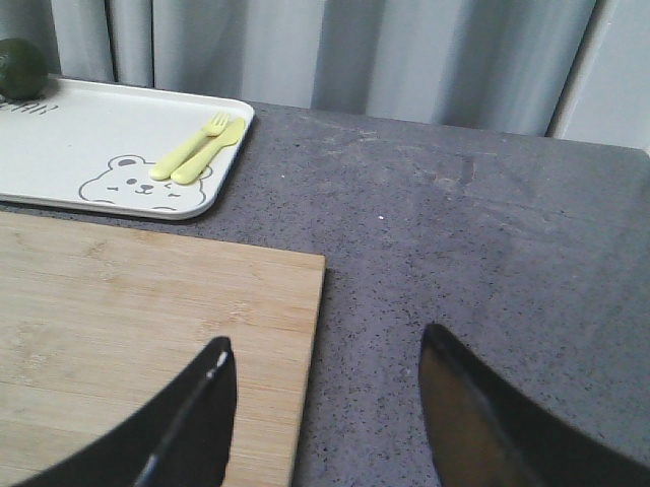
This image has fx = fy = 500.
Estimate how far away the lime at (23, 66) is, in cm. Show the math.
True size ≈ 6.8 cm
Edge pixels: (23, 40), (23, 98)
Apparent size = 98 - 40 = 58 px
Depth = focal length · true size / apparent size = 500 · 6.8 / 58 = 58.6 cm
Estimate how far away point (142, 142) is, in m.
0.553
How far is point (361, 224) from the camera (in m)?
0.472
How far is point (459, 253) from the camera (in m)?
0.449
